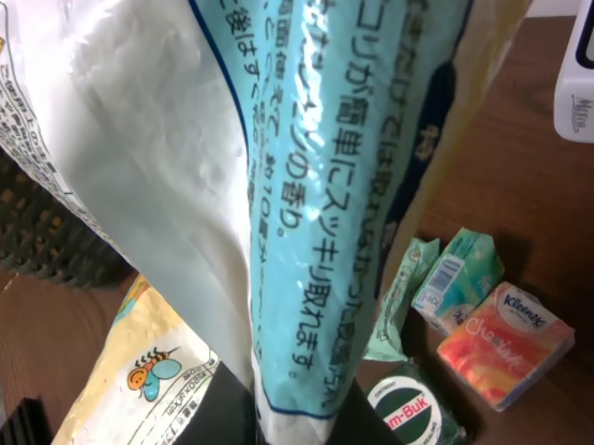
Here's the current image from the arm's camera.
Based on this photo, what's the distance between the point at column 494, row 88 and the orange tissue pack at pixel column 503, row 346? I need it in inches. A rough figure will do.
11 inches.
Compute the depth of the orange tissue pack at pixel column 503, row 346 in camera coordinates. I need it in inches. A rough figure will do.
11 inches.
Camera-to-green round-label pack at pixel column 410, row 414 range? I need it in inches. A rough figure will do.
12 inches.
